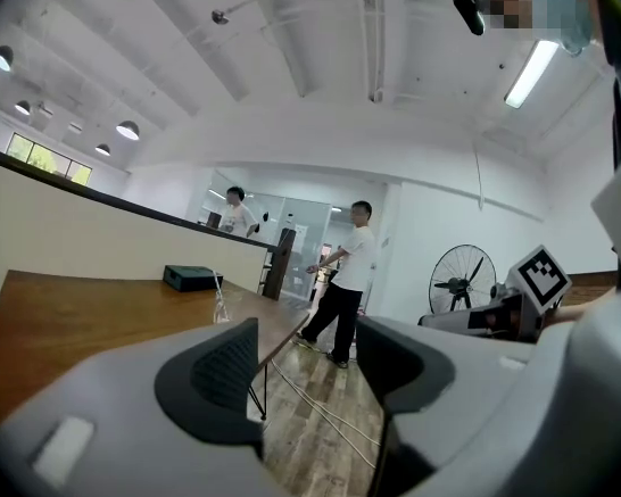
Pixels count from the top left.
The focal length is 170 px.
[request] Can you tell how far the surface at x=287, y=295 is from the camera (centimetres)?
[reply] Approximately 406.3 cm.
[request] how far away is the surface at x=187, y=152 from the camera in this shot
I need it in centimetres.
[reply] Approximately 283.1 cm.
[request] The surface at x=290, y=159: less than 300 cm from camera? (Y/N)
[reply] Y.
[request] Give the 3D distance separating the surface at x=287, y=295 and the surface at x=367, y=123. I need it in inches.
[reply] Approximately 149.6 in.
